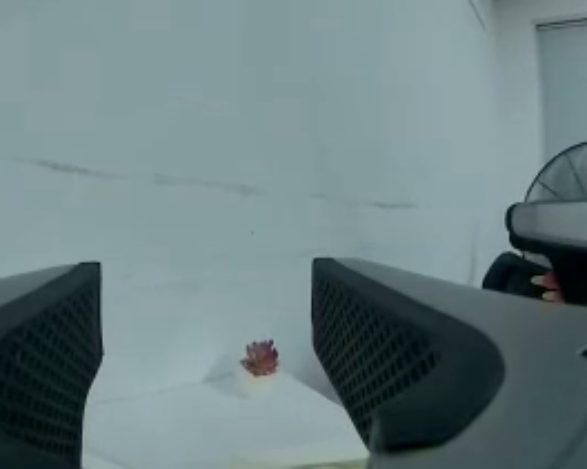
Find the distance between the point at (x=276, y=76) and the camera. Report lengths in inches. Approximately 19.5 inches.
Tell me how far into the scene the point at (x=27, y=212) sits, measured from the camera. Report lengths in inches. Roughly 11.0 inches.
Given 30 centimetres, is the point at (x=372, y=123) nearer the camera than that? no
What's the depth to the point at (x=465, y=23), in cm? About 135.9 centimetres from the camera.
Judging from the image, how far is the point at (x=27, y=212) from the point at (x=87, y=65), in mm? About 171 millimetres apart.
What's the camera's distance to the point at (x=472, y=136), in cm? 151.9 centimetres.
